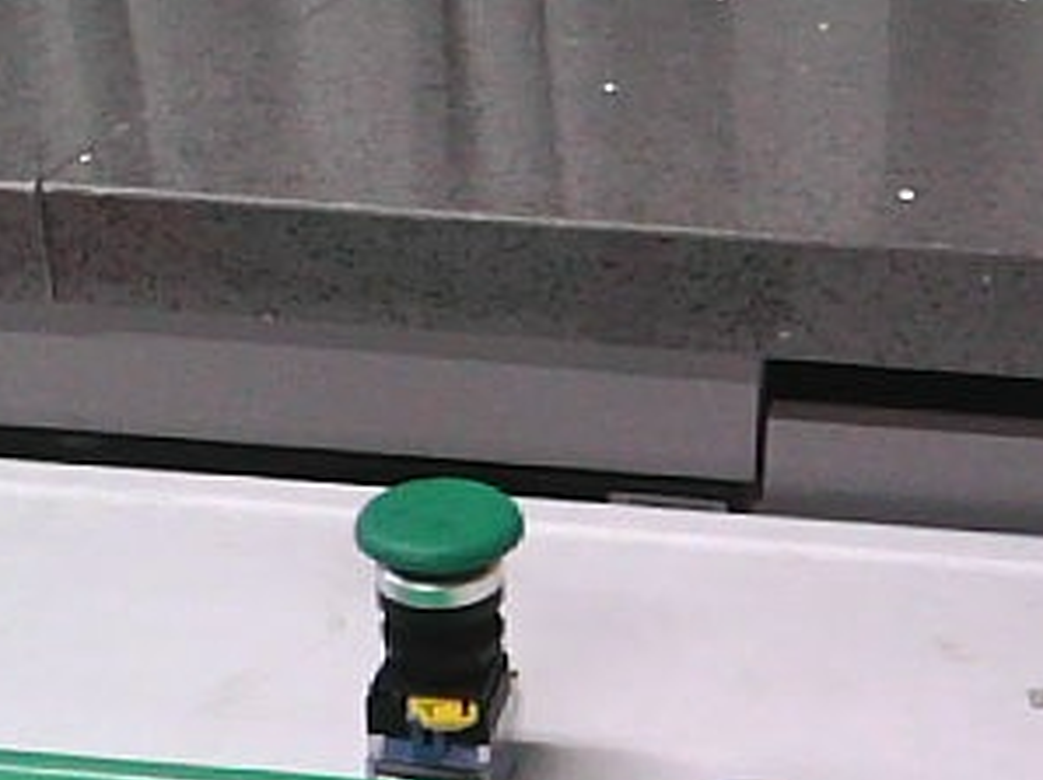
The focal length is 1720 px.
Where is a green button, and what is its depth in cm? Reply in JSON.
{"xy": [435, 526], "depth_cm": 39.0}
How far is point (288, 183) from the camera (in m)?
0.541
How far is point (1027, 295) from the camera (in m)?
0.507
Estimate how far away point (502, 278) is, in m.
0.525
